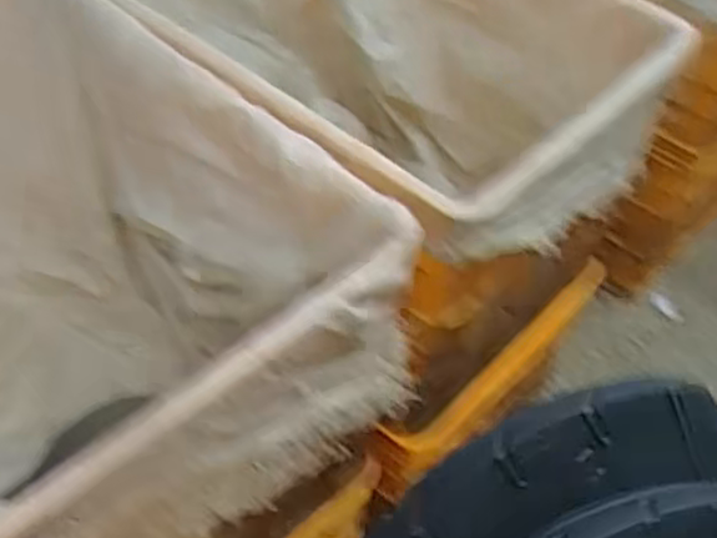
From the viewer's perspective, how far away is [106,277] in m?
1.09

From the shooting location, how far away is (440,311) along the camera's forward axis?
0.90 meters

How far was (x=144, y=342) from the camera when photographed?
1.08 metres

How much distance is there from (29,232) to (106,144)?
0.20 m

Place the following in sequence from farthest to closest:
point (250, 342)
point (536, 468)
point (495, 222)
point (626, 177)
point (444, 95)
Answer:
point (444, 95)
point (626, 177)
point (495, 222)
point (250, 342)
point (536, 468)

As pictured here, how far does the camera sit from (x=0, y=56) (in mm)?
1005

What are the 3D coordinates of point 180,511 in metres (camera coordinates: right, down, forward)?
(-0.144, 0.196, 0.681)

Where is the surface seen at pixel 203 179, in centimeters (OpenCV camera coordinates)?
(-16.6, -9.6, 92.7)

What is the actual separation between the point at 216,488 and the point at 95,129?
1.614ft

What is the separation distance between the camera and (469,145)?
50.20 inches

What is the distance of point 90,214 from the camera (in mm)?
1059

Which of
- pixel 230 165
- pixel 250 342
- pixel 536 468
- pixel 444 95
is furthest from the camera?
pixel 444 95

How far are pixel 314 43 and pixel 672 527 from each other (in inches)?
45.87

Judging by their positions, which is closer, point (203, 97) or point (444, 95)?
point (203, 97)

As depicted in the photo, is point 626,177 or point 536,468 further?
point 626,177

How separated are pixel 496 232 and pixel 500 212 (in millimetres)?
24

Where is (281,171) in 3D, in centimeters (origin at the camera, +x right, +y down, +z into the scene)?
(-7.5, -9.4, 83.9)

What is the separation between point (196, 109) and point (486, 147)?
20.41 inches

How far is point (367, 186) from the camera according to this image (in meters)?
0.78

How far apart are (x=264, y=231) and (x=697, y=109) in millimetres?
933

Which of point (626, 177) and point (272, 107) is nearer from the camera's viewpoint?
point (272, 107)

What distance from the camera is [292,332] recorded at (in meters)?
0.67

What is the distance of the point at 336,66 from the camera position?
52.07 inches
